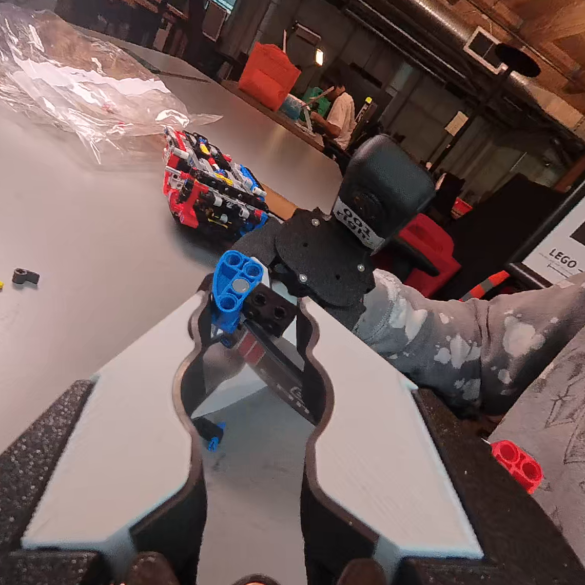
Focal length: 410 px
The camera is separated from the surface at column 254, row 47 by 106 inches.
In the comparison between the surface at column 430, row 337 and the surface at column 130, row 462, the closer to the camera is the surface at column 130, row 462.
The actual distance between the surface at column 430, row 337 and the surface at column 375, row 359 is close to 13 inches.
In camera coordinates, the surface at column 14, row 36 has a depth of 20 inches.
The depth at the surface at column 125, row 535 is 2 inches.
The surface at column 375, row 359 appears at a camera distance of 4 inches.
The distance between the lens and the surface at column 201, row 234 is 19 inches.
